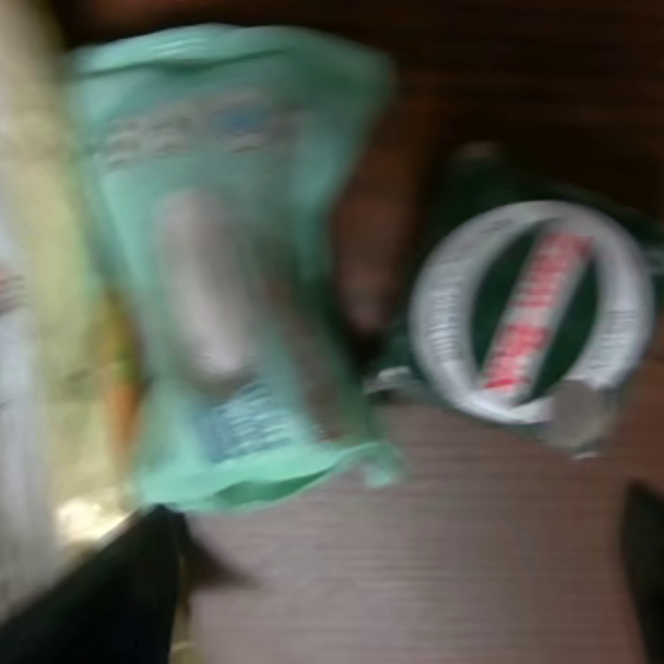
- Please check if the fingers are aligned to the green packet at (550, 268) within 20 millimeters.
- No.
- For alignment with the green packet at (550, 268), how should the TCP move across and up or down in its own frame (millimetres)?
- 40 millimeters to the right, 25 millimeters up.
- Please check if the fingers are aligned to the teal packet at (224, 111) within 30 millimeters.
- No.
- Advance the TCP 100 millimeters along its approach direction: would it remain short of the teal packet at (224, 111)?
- No.
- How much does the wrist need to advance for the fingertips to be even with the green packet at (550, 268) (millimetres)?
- 65 millimeters.
